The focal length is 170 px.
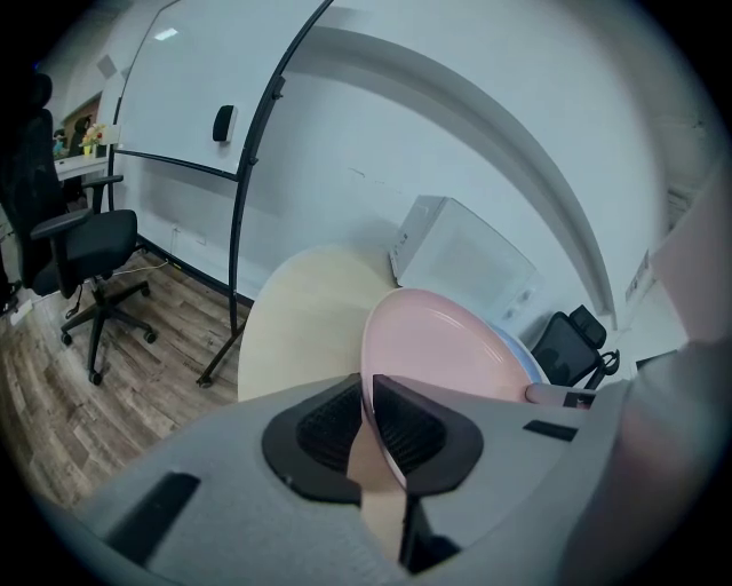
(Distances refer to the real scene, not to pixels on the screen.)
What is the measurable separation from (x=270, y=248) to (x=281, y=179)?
0.35m

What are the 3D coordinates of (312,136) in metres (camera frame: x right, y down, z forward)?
(-0.225, -0.658, 0.574)

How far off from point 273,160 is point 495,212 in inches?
42.21

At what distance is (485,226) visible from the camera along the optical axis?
343 mm

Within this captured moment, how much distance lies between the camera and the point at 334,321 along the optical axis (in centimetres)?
26.2

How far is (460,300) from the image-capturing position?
0.45 metres

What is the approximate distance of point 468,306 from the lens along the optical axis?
45.7cm

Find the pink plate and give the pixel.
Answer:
(443, 345)

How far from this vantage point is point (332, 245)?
505mm

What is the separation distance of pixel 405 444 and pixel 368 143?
0.86m

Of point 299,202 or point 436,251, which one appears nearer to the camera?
point 436,251

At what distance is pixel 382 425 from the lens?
0.305ft

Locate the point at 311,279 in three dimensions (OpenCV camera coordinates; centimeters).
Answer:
(-10.3, -2.1, 32.2)

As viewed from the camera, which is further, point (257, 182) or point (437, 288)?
point (257, 182)

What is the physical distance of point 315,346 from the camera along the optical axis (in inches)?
8.31

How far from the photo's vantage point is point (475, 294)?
1.435 ft

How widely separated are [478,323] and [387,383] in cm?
19.0

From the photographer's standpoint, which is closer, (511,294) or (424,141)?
(511,294)
